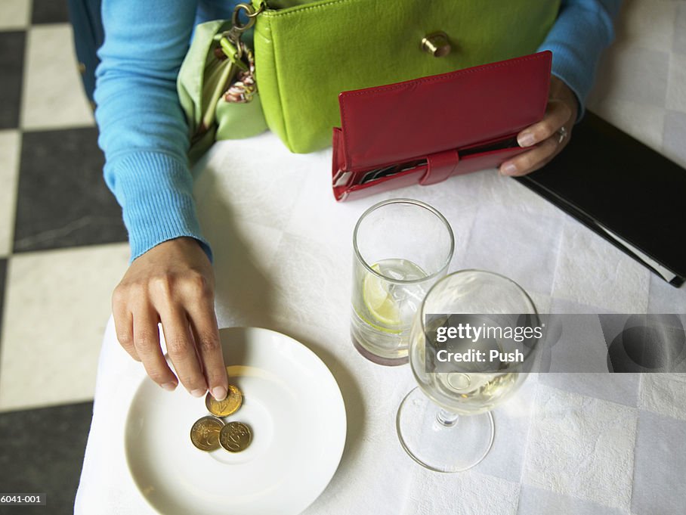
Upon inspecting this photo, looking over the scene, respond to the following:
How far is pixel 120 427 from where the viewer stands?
1.71 ft

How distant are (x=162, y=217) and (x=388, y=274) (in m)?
0.25

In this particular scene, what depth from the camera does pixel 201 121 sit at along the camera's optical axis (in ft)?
2.34

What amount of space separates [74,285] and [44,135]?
0.45m

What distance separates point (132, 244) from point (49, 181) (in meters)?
0.98

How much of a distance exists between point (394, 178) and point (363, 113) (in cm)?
10

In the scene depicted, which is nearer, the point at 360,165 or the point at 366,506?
the point at 366,506

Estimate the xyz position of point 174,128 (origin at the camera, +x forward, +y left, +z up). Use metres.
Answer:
(0.70, 0.20, 0.16)

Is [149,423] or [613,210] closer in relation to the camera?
[149,423]

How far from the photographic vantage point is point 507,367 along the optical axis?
43 centimetres

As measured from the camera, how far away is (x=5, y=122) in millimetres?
1529

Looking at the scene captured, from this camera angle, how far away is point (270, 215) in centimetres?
65

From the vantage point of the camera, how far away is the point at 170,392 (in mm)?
545

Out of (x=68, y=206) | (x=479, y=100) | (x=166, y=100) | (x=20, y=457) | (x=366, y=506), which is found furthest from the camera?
(x=68, y=206)

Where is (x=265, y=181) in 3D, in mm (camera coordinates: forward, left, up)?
(678, 90, 89)

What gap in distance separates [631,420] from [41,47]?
1.73 m

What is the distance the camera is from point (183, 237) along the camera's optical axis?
1.98 feet

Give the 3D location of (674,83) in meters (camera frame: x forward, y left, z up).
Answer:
(0.77, -0.44, 0.23)

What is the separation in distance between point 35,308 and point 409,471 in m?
1.09

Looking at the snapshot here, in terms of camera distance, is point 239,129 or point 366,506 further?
point 239,129

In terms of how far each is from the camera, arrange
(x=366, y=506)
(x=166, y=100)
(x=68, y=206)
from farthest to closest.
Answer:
(x=68, y=206) → (x=166, y=100) → (x=366, y=506)

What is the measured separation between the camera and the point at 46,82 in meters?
1.59

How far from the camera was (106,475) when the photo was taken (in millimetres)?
511
